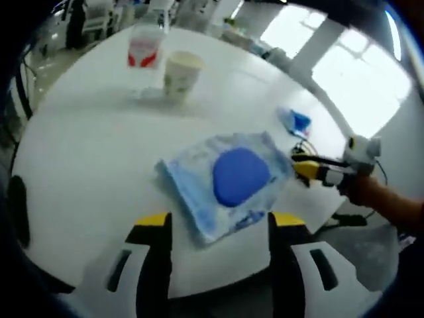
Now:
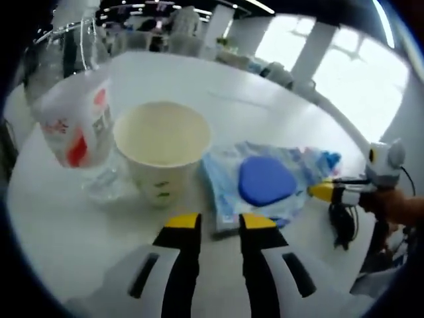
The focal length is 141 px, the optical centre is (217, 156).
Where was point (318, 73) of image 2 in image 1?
[318, 65]
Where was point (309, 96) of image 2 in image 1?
[306, 84]
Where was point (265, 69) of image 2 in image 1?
[267, 52]
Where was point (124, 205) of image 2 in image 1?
[152, 101]
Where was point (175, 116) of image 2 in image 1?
[192, 59]
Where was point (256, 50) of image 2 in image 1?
[262, 34]
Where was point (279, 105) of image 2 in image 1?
[267, 79]
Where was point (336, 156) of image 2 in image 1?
[307, 119]
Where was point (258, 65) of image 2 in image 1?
[260, 48]
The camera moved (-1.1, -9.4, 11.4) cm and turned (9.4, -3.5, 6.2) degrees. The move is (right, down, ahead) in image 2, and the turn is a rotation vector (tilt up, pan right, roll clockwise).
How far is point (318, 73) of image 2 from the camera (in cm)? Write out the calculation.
Match in image 1: (318, 65)
Lens distortion: too large to triangulate
Estimated depth: about 184.2 cm
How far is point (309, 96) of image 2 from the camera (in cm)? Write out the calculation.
Match in image 1: (306, 84)
Lens distortion: too large to triangulate
Estimated depth: about 140.0 cm
